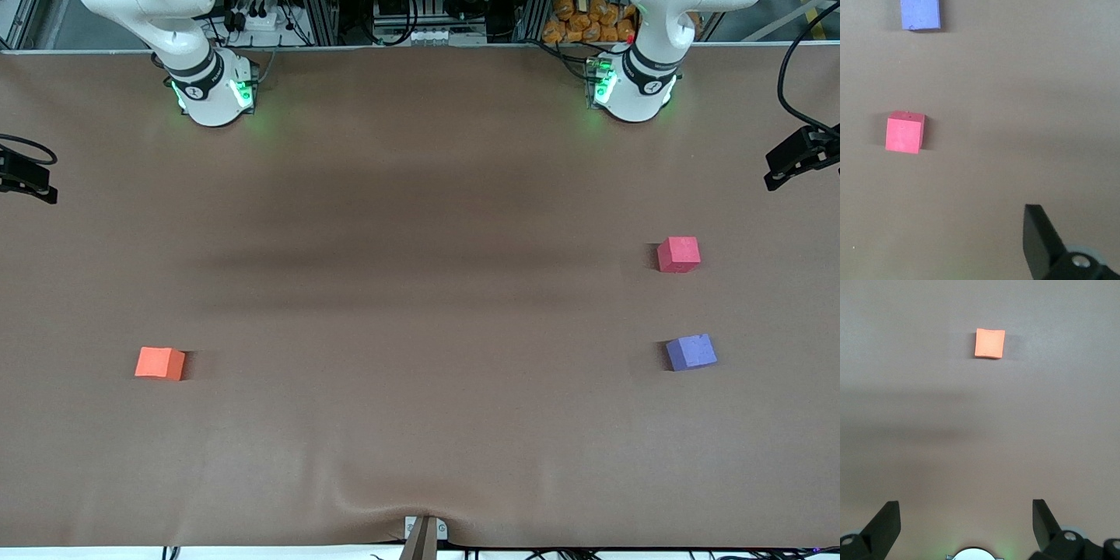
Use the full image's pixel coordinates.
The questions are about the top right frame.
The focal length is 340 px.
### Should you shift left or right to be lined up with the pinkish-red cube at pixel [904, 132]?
My answer: left.

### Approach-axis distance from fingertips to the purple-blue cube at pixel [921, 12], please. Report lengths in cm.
Approximately 41.3 centimeters.

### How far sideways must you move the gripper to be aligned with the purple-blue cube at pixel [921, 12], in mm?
It comes to 32 millimeters left.

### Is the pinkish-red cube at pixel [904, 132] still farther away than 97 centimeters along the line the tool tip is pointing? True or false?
False

